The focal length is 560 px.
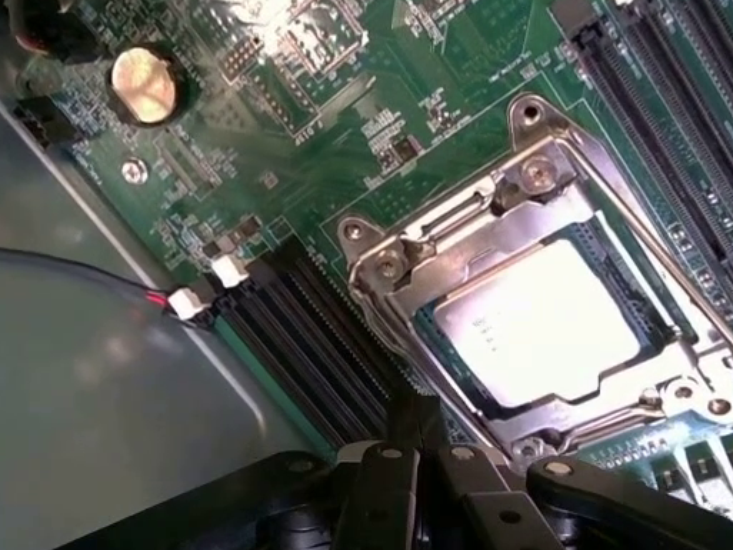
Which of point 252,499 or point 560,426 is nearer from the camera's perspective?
point 252,499

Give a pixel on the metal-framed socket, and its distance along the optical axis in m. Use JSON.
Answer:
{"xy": [393, 269], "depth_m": 0.155}

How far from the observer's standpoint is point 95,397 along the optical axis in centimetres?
14.8

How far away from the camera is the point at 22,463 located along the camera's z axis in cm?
12.7

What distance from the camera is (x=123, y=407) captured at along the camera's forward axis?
153 millimetres

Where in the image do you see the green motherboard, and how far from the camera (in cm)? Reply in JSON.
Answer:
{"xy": [330, 97], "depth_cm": 14.6}

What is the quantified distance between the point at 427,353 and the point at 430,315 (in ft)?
0.04

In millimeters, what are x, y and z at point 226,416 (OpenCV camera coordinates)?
(-44, 45, 180)

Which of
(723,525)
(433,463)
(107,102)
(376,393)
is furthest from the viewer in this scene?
(376,393)

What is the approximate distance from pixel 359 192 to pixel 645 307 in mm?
80

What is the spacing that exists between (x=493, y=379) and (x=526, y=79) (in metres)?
0.08

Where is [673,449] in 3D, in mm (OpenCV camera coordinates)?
(89, 50, 162)

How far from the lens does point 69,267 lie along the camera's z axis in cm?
15.9

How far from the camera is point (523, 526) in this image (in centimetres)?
8.3

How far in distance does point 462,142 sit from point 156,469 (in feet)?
0.39

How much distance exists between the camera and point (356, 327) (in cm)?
17.1

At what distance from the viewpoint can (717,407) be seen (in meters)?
0.15

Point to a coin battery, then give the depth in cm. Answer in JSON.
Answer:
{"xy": [145, 85], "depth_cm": 15.3}

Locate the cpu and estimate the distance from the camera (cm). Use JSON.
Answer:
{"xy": [543, 317], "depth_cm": 14.7}

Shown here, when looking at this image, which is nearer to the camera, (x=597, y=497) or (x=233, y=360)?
(x=597, y=497)

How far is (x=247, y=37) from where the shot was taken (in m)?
0.14
